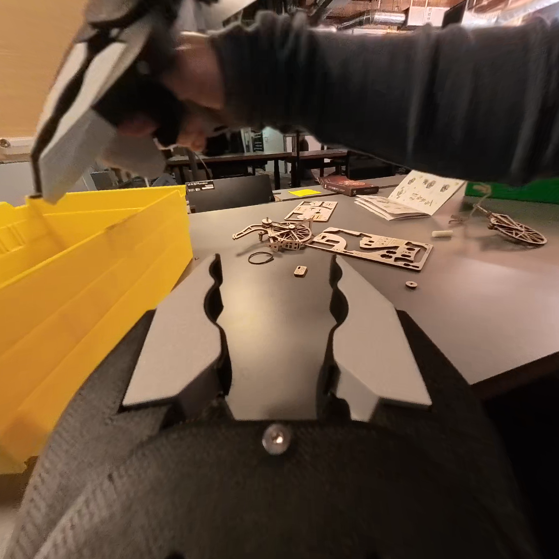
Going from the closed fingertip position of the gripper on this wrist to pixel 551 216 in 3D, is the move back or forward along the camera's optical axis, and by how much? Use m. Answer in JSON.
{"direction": "forward", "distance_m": 0.272}

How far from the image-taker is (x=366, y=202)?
0.552 meters

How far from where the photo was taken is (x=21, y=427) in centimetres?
10.5

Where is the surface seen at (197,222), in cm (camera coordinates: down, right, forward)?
(-12.7, -18.2, 52.3)

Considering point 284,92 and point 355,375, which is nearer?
point 355,375

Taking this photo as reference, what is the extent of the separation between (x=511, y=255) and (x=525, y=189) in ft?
1.096

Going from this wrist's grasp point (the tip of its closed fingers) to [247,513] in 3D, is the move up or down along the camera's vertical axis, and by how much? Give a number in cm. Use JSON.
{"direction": "down", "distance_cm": 5.6}

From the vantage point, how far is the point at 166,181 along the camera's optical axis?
2213 mm

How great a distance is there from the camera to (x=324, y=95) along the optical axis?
185mm

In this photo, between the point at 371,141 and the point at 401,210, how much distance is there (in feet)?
1.018

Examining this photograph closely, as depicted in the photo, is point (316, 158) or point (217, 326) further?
point (316, 158)

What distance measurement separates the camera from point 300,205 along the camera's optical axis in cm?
58.0

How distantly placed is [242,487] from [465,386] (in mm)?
63

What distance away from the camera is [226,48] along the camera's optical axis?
16.6cm

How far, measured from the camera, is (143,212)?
206 mm

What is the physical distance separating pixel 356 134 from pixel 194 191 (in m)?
0.592

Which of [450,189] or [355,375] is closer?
[355,375]

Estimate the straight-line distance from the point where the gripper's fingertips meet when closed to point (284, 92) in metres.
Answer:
0.136

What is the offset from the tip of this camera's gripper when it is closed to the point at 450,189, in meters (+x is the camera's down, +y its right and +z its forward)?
(-0.159, 0.331, 0.301)

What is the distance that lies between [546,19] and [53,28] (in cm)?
59.3

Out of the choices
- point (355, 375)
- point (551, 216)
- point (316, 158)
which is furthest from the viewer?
point (316, 158)

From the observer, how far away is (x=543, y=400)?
16.6cm

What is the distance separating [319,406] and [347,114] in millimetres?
220

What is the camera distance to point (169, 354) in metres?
0.073

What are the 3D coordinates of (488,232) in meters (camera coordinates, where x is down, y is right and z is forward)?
(-0.075, 0.334, 0.375)

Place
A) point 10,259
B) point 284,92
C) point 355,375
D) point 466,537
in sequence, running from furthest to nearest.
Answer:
point 10,259 → point 284,92 → point 355,375 → point 466,537

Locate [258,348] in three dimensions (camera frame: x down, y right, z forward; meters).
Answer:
(0.058, -0.018, 0.194)
